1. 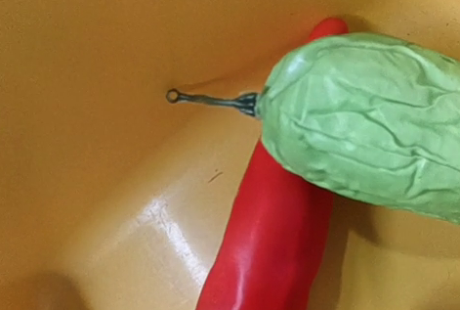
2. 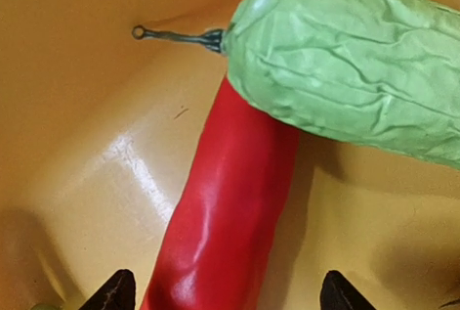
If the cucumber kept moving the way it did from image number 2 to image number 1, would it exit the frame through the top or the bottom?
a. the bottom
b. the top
a
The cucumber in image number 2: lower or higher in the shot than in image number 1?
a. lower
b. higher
b
